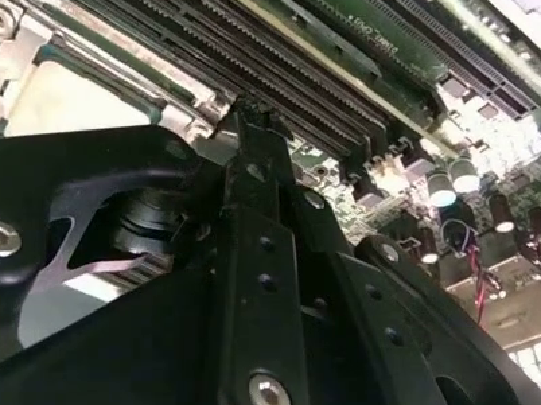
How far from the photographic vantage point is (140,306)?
2.97 inches

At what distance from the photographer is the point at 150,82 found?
0.526ft

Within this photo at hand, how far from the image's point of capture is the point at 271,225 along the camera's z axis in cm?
9.8

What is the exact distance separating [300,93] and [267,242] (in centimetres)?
8.0

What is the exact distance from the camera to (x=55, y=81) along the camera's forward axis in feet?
0.51

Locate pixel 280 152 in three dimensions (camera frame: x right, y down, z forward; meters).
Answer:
(0.002, -0.013, 0.136)

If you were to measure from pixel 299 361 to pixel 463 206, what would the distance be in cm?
14.1

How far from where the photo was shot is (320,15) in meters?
0.14

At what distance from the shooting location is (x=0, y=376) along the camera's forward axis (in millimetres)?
57

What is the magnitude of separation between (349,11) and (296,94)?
0.03m

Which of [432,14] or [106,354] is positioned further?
[432,14]

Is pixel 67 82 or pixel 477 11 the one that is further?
pixel 67 82

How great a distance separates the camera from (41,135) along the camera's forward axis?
0.09 m

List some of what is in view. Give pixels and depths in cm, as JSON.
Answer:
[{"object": "cpu", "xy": [76, 100], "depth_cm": 16.0}]

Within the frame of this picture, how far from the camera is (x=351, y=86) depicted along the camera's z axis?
0.16 meters

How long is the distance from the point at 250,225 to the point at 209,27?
0.246 feet

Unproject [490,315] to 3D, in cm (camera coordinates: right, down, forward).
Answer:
(8.1, 4.2, 21.1)

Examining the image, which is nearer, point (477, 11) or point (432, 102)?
point (477, 11)
